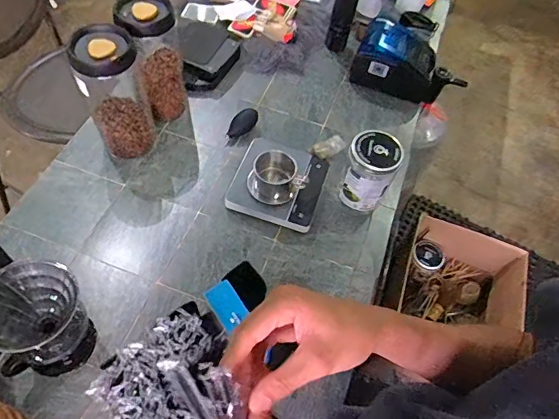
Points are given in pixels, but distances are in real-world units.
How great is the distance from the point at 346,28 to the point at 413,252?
0.65 metres

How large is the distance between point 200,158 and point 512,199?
1910 mm

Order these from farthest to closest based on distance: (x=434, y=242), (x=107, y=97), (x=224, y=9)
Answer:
(x=434, y=242), (x=224, y=9), (x=107, y=97)

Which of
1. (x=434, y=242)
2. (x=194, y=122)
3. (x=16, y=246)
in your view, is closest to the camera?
(x=16, y=246)

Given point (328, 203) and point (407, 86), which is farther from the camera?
point (407, 86)

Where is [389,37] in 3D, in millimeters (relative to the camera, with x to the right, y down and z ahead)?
(242, -378, 957)

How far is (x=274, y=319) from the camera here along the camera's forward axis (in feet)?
1.17

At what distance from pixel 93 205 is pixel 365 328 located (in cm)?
58.2

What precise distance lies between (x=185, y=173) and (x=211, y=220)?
4.55 inches

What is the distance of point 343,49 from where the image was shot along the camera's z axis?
1079 millimetres

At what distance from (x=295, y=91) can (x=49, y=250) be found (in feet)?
1.95

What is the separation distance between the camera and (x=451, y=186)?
84.90 inches

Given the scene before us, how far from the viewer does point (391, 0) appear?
112.3 centimetres

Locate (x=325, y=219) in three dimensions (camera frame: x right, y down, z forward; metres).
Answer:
(0.086, 0.018, 0.812)

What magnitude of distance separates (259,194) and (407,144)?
1.301 ft

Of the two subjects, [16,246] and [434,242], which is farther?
[434,242]

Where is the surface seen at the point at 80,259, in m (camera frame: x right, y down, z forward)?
(-0.330, 0.083, 0.726)

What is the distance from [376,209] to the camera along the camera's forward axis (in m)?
0.83

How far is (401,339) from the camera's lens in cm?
39.6

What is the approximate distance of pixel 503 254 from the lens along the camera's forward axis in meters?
1.23

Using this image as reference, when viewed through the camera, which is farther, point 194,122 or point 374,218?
point 194,122

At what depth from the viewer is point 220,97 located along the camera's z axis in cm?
95.5

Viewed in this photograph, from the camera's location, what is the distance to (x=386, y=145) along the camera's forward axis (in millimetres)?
753
